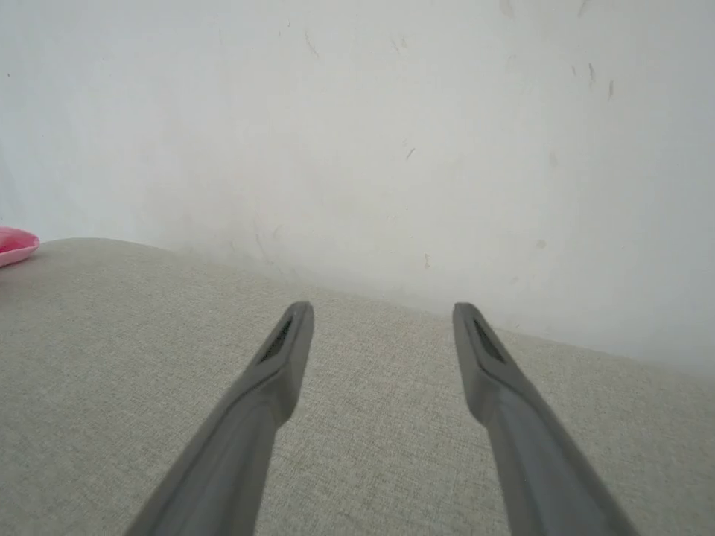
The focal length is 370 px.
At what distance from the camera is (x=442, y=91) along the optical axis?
0.354m

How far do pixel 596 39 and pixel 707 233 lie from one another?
19.7cm

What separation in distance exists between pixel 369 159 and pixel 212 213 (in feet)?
0.960

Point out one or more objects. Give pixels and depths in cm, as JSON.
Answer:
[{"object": "pale wall", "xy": [431, 148], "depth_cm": 38.4}]

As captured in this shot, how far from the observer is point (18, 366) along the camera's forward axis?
263mm

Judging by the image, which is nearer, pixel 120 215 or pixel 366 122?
pixel 366 122

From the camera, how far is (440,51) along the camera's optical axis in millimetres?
339

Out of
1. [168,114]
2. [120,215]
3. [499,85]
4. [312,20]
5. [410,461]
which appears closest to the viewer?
[410,461]

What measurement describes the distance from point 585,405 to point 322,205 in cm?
36.4

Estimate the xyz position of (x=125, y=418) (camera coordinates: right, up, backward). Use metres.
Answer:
(-0.135, -0.087, -0.220)

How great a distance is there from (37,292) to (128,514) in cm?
29.6

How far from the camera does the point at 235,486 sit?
0.064 m

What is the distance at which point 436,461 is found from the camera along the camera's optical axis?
0.192 m

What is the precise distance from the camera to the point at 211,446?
0.068m

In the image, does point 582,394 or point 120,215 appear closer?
point 582,394

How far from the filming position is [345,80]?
0.394 metres

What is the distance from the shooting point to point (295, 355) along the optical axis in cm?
9.2

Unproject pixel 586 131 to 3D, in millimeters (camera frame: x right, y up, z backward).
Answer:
(203, 122, -311)
